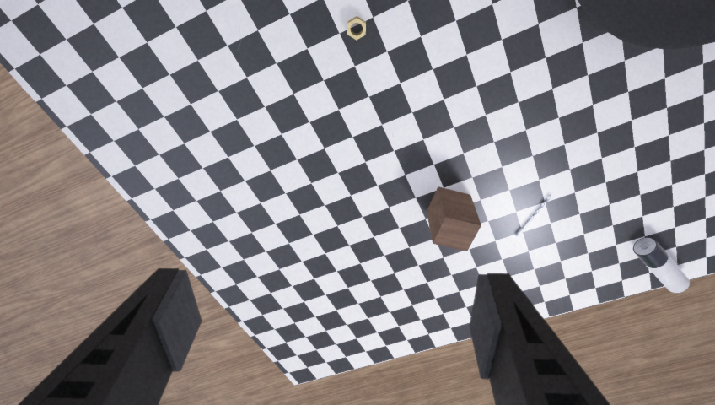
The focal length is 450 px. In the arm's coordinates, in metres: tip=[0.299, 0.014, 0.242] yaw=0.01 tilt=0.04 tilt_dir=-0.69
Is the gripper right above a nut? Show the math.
Nut: at (353, 34)
Spot straight below the gripper: (353, 24)
Offset right in the picture ≈ 0.001 m
Offset up in the picture ≈ -0.005 m
Picture right, in the arm's axes = (cos(yaw), sin(yaw)) = (cos(0.01), sin(0.01)) = (1.000, 0.010)
Picture up, in the arm's axes = (-sin(yaw), cos(yaw)) = (-0.010, 1.000)
Move = offset right * picture right + offset up * picture up = 0.001 * (1.000, 0.010) + (-0.005) * (-0.010, 1.000) = (0.001, -0.005) m
New position = tip + move = (0.299, 0.014) + (0.001, -0.005) = (0.300, 0.009) m
Distance to move = sqrt(0.001^2 + (-0.005)^2) = 0.005 m
Lined up (within 0.02 m)? 0.005 < 0.02, so yes
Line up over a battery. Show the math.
Battery: at (661, 264)
Spot straight below the gripper: (353, 24)
Offset right in the picture ≈ 0.285 m
Offset up in the picture ≈ -0.212 m
Picture right, in the arm's axes = (cos(yaw), sin(yaw)) = (cos(0.01), sin(0.01)) = (1.000, 0.010)
Picture up, in the arm's axes = (-sin(yaw), cos(yaw)) = (-0.010, 1.000)
Move = offset right * picture right + offset up * picture up = 0.285 * (1.000, 0.010) + (-0.212) * (-0.010, 1.000) = (0.287, -0.209) m
New position = tip + move = (0.299, 0.014) + (0.287, -0.209) = (0.586, -0.195) m
Distance to move = sqrt(0.287^2 + (-0.209)^2) = 0.355 m
Lined up to begin with (within 0.02 m)? 0.355 >= 0.02, so no
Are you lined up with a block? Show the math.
Block: at (453, 219)
Spot straight below the gripper: (353, 24)
Offset right in the picture ≈ 0.079 m
Offset up in the picture ≈ -0.140 m
Picture right, in the arm's axes = (cos(yaw), sin(yaw)) = (cos(0.01), sin(0.01)) = (1.000, 0.010)
Picture up, in the arm's axes = (-sin(yaw), cos(yaw)) = (-0.010, 1.000)
Move = offset right * picture right + offset up * picture up = 0.079 * (1.000, 0.010) + (-0.140) * (-0.010, 1.000) = (0.080, -0.139) m
New position = tip + move = (0.299, 0.014) + (0.080, -0.139) = (0.379, -0.125) m
Distance to move = sqrt(0.080^2 + (-0.139)^2) = 0.160 m
Lined up (within 0.02 m)? 0.160 >= 0.02, so no
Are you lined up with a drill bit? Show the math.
Drill bit: at (532, 217)
Spot straight below the gripper: (353, 24)
Offset right in the picture ≈ 0.162 m
Offset up in the picture ≈ -0.170 m
Picture right, in the arm's axes = (cos(yaw), sin(yaw)) = (cos(0.01), sin(0.01)) = (1.000, 0.010)
Picture up, in the arm's axes = (-sin(yaw), cos(yaw)) = (-0.010, 1.000)
Move = offset right * picture right + offset up * picture up = 0.162 * (1.000, 0.010) + (-0.170) * (-0.010, 1.000) = (0.164, -0.168) m
New position = tip + move = (0.299, 0.014) + (0.164, -0.168) = (0.463, -0.154) m
Distance to move = sqrt(0.164^2 + (-0.168)^2) = 0.235 m
Lined up (within 0.02 m)? 0.235 >= 0.02, so no
